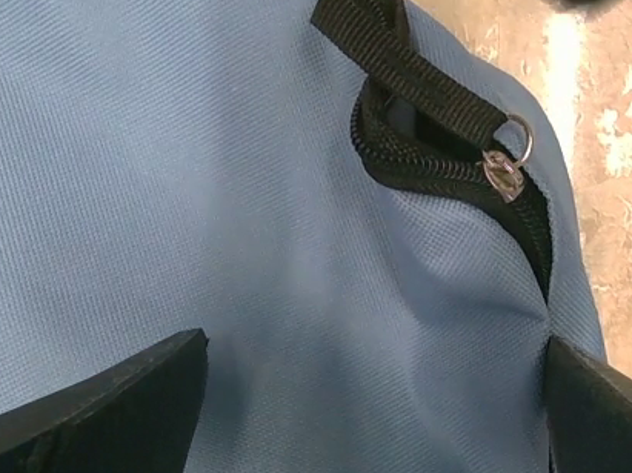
Report the distance the bag located at (182, 122) lies ahead of the fingertips along the gripper's heading. Tell me briefly. Answer: 51mm more.
Left or right: where is the bag located at (182, 122) relative to the jaws? Answer in a sentence. Answer: The answer is left.
